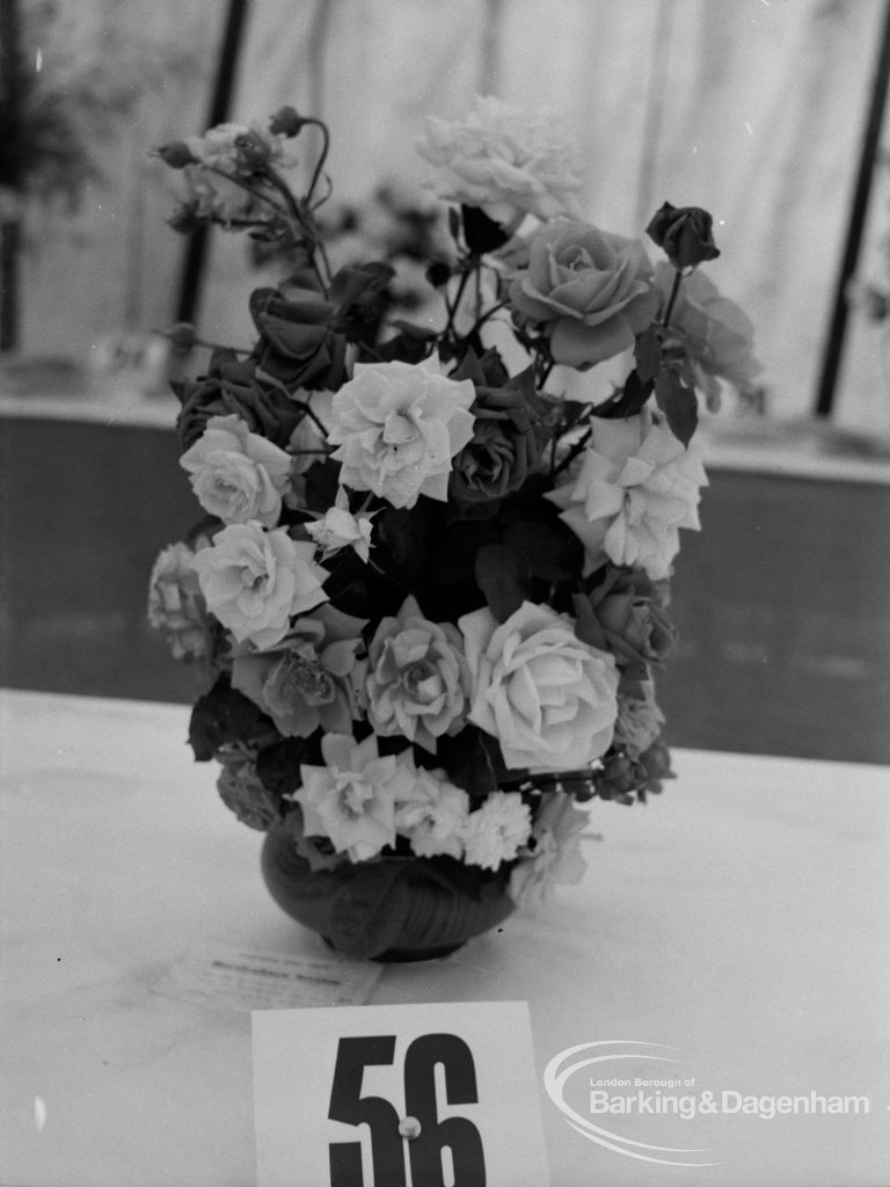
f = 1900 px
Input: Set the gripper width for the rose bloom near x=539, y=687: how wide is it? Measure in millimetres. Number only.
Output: 93
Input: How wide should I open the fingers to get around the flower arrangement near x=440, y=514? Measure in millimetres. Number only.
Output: 260
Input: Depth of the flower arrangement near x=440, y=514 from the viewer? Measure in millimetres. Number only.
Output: 970
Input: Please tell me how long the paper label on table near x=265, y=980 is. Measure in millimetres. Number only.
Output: 118
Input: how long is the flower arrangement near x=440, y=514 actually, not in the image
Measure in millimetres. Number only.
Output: 439
